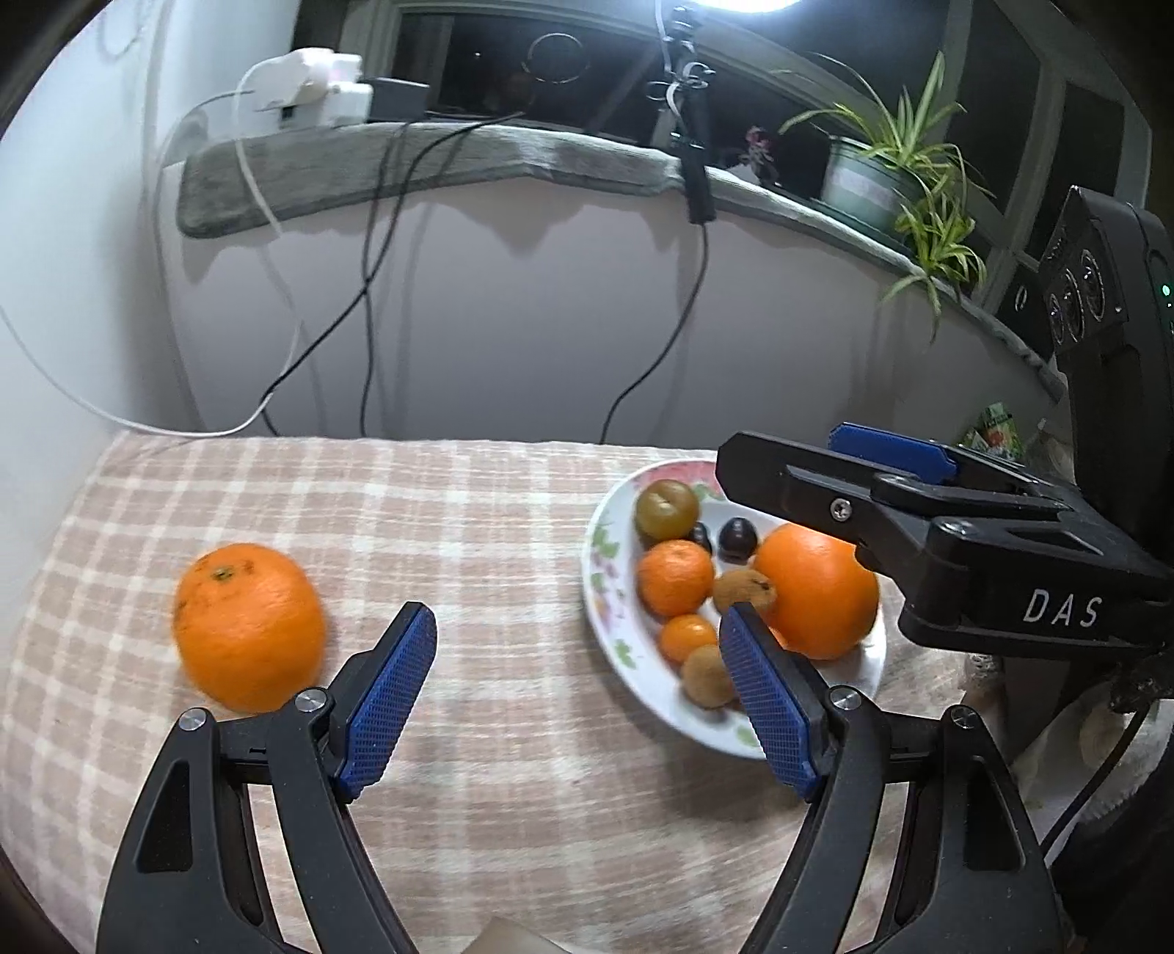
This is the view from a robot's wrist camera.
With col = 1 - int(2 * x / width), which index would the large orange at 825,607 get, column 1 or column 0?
column 0
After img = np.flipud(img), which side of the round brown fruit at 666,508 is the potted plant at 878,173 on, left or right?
right
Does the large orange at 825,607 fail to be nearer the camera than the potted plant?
no
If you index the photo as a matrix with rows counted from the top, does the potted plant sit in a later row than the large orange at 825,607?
no
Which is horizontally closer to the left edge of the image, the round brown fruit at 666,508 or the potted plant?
the round brown fruit
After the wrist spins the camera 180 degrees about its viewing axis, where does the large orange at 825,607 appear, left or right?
left
